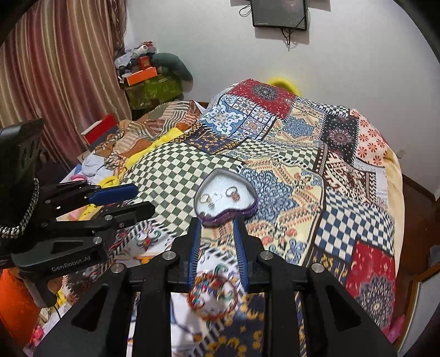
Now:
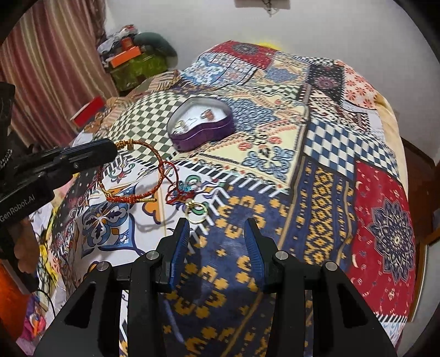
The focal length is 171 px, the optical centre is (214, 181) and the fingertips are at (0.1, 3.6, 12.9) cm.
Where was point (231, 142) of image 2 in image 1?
[255, 234]
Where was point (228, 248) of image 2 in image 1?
[248, 326]
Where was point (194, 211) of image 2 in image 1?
[223, 298]
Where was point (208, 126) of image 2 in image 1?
[234, 211]
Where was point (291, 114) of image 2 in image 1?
[308, 200]
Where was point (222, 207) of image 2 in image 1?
[245, 295]
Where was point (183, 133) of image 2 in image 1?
[211, 217]
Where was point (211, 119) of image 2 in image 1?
[236, 199]
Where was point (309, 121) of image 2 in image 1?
[324, 210]
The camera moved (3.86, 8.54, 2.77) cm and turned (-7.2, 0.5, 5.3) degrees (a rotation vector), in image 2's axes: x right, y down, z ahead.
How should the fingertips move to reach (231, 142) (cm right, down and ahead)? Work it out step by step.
Same point in image 1: (255, 234)
Lens distortion: too large to triangulate
Depth by eye: about 19.8 cm
Right of the camera: about 2.0 cm
Down from the camera: about -4.7 cm
Offset = (right, down, depth) - fingertips = (2.0, -4.7, 19.8) - (0.1, 3.6, 12.9) = (1.9, -8.3, 6.9) cm
Is that point where the fingertips would close? no
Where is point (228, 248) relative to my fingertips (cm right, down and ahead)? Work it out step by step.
Same point in image 1: (248, 326)
Lens distortion: too large to triangulate
Depth by eye: about 12.6 cm
Right of the camera: about 1.1 cm
Down from the camera: about 5.2 cm
Offset = (right, down, depth) - fingertips = (1.1, 5.2, 12.6) - (0.1, 3.6, 12.9) = (1.0, 1.6, -0.3) cm
Is that point where the fingertips would close? maybe
